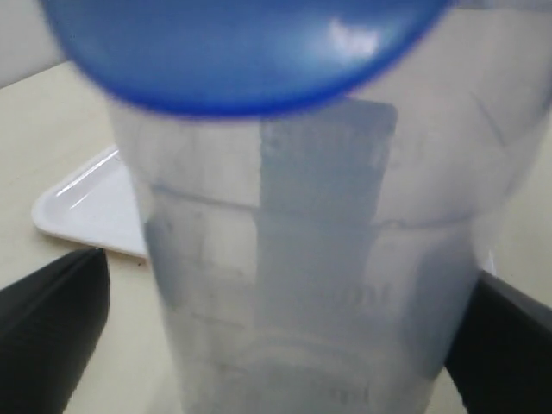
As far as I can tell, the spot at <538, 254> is 23.1 cm from the camera.
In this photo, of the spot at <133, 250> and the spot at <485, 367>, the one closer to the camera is the spot at <485, 367>.
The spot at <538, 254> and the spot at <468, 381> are 17.2 cm apart.
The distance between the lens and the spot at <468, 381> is 9.2 cm.
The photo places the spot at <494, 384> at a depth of 8.2 cm.
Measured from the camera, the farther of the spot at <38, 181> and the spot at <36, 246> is the spot at <38, 181>.
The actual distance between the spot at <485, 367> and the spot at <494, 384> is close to 0.4 cm.
